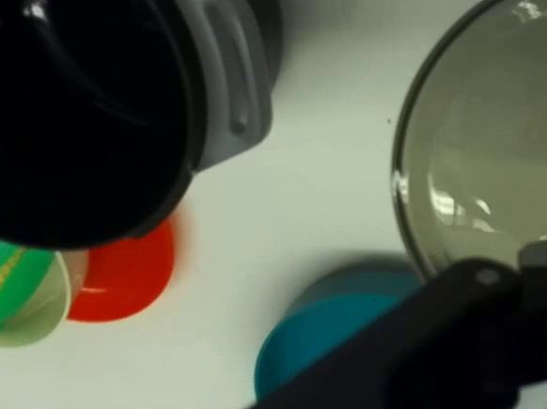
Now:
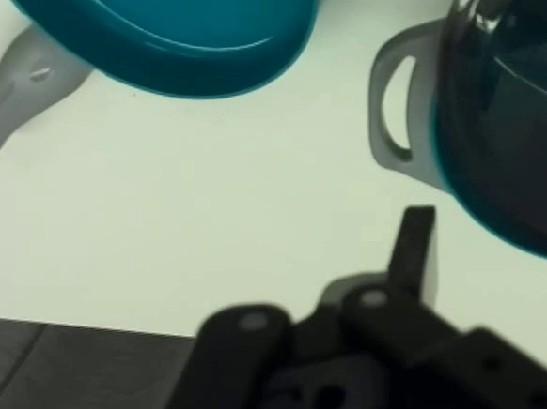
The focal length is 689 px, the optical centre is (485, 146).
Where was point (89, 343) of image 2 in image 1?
out of view
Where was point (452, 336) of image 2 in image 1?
on the gripper
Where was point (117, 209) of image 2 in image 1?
out of view
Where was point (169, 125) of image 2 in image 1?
out of view
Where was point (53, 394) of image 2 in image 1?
out of view
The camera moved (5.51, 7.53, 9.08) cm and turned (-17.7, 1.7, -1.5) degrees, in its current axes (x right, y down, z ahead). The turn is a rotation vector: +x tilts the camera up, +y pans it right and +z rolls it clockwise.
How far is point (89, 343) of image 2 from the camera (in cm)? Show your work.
Match in image 1: out of view, so can't triangulate
Depth: about 72.2 cm
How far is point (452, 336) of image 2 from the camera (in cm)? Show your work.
Match in image 1: it moves with the camera, so can't triangulate
Depth: about 9.9 cm
